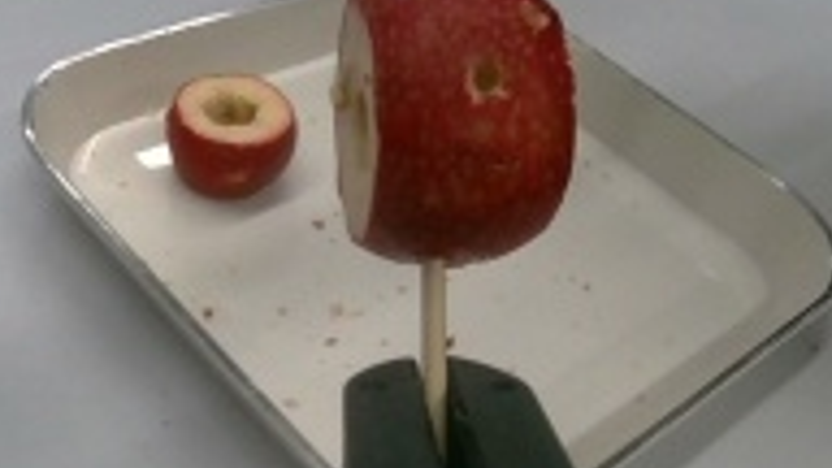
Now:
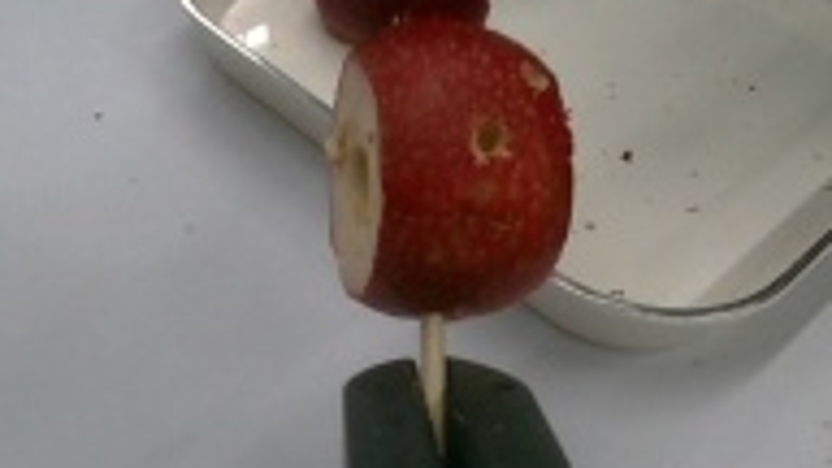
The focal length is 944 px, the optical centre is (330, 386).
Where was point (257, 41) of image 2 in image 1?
[106, 179]
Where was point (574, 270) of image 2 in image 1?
hidden
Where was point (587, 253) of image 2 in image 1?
hidden
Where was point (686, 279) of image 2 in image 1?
out of view
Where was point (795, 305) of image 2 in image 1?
out of view
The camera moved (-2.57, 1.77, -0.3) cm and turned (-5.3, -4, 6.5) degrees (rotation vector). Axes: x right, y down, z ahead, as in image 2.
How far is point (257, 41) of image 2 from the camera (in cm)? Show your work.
Same point in image 1: (106, 179)
Lens distortion: small
Without the rotation = (106, 179) rotated by (5.3, 4, -6.5) degrees = (143, 113)
Shift in x = 143 - 257 = -114 px
Pixels from centre = 143 - 330 = -187 px
Depth = (focal length · move right - pixels from centre · move ahead) / shift = (944 · (-2.57) - (-187) · (-0.3)) / (-114) = (-2426.08 - 56.1) / (-114) = -2482.18 / (-114) = 21.8 cm
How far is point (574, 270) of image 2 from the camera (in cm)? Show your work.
Same point in image 1: hidden, so can't triangulate
Estimated depth ≈ 18.1 cm
